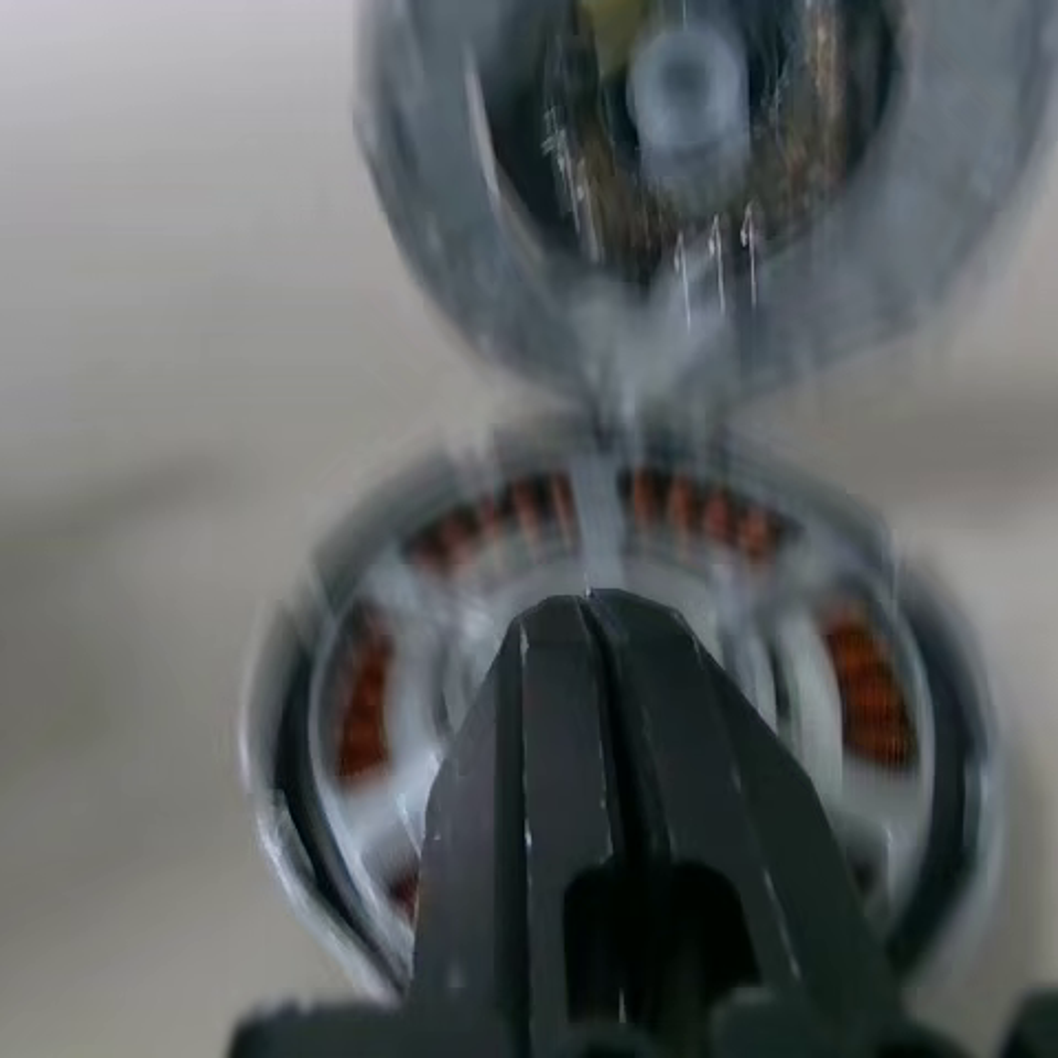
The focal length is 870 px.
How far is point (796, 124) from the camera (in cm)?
11.7
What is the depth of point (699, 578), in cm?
11.1
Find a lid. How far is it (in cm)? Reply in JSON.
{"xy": [657, 199], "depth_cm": 12.3}
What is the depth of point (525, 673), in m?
0.078
